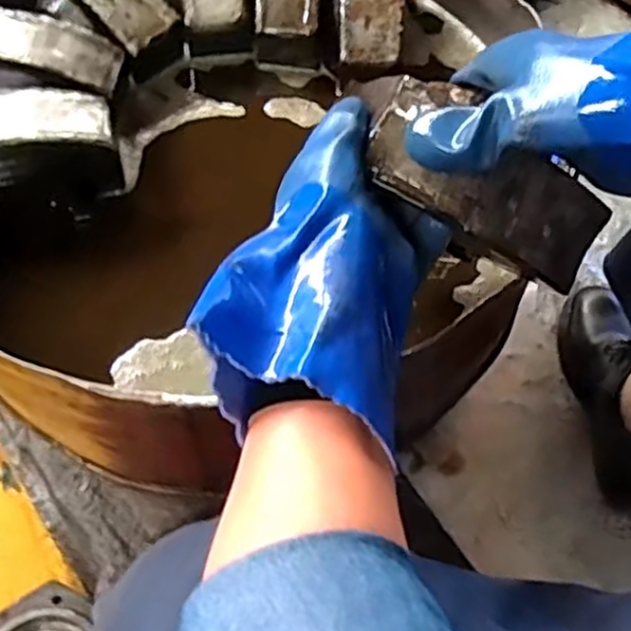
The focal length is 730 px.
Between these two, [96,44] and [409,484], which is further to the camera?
[409,484]

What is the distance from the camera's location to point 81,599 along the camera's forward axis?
818 millimetres

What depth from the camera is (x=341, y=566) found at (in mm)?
267

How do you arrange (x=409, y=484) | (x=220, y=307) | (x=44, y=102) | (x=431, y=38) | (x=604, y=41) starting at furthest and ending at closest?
(x=409, y=484) > (x=431, y=38) > (x=44, y=102) > (x=604, y=41) > (x=220, y=307)

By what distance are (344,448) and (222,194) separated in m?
0.422

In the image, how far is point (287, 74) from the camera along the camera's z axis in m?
0.724

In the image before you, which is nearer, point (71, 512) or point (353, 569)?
point (353, 569)

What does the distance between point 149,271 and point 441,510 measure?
428 millimetres

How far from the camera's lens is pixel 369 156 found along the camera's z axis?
402 mm

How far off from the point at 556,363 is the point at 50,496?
62.2cm

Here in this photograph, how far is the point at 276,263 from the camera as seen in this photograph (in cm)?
34.0

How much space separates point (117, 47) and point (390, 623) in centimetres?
57.6

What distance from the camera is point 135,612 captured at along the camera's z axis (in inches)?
12.33

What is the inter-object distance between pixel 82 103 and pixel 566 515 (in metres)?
0.675

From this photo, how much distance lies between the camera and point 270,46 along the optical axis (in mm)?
729

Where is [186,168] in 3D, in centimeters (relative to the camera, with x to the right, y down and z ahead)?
(-11.8, -13.6, 68.2)

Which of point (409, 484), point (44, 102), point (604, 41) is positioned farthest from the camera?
point (409, 484)

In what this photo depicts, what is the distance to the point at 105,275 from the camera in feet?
2.070

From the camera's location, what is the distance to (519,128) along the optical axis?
0.355 meters

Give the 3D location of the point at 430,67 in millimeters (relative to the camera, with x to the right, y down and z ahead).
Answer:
(118, -255, 736)

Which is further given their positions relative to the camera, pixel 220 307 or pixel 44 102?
pixel 44 102

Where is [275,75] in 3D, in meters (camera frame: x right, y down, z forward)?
(-0.040, -0.242, 0.731)

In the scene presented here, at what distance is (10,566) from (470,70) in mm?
729
